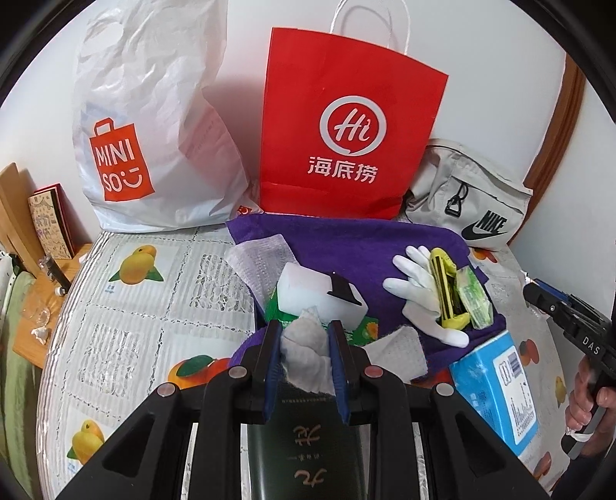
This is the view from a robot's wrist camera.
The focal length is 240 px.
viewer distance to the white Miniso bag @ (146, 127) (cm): 16
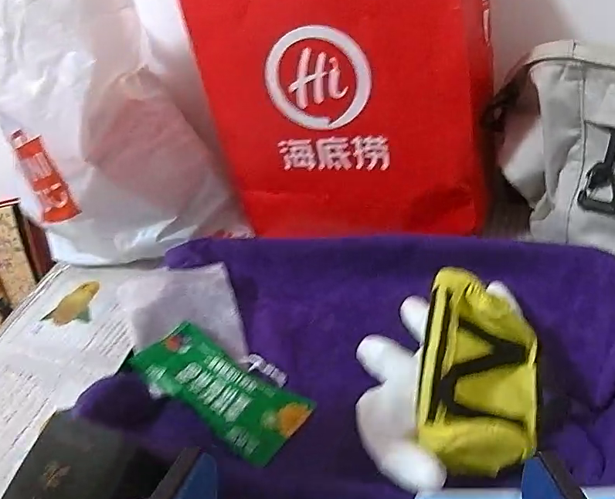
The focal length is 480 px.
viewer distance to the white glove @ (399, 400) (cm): 25
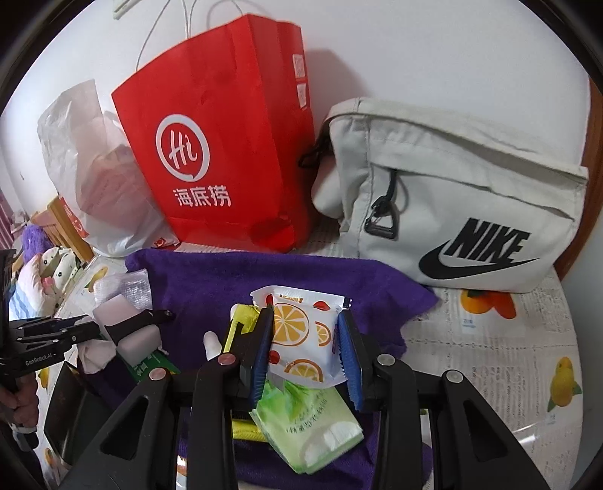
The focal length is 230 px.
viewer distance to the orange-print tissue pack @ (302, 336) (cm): 11
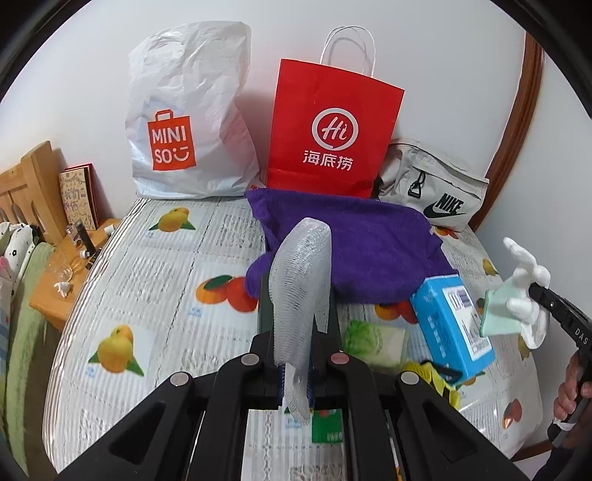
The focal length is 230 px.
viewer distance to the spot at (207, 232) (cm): 35
